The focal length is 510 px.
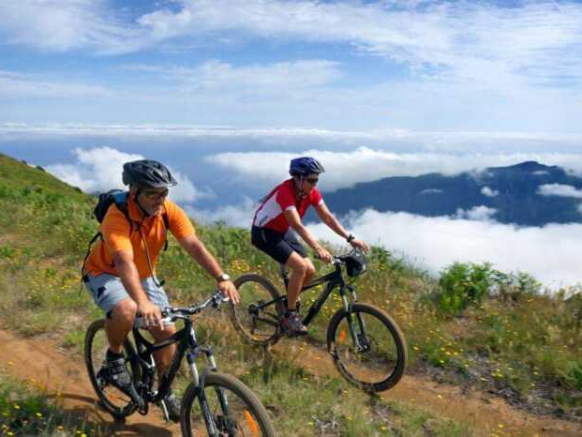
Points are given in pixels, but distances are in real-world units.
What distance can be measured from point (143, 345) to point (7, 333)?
12.4 ft

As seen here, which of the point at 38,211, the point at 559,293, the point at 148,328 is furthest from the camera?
the point at 38,211

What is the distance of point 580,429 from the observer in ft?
18.5

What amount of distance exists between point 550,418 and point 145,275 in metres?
4.86

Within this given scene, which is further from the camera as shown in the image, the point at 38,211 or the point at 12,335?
the point at 38,211

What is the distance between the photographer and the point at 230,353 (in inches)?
282

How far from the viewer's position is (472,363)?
7.09 m

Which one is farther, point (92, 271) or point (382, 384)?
point (382, 384)

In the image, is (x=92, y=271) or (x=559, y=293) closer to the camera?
(x=92, y=271)

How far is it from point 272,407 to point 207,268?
1.90 metres

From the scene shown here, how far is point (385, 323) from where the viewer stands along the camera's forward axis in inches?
239

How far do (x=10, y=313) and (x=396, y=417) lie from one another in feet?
20.1

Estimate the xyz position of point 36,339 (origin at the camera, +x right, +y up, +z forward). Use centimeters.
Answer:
(-365, -172, 740)

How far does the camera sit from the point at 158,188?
4.27 meters

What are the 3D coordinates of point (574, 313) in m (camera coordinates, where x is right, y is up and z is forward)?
(4.41, -1.48, 7.88)

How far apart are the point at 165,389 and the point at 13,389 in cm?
179

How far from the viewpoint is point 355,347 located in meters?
6.40

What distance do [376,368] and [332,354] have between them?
66 cm

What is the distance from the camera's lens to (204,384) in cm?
403

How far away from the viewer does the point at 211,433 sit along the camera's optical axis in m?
3.95

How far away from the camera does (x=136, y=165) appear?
14.0 feet

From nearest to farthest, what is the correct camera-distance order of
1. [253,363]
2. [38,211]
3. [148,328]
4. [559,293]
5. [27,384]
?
[148,328] < [27,384] < [253,363] < [559,293] < [38,211]

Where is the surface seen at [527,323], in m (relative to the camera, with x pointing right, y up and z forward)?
(3.57, -1.58, 7.66)
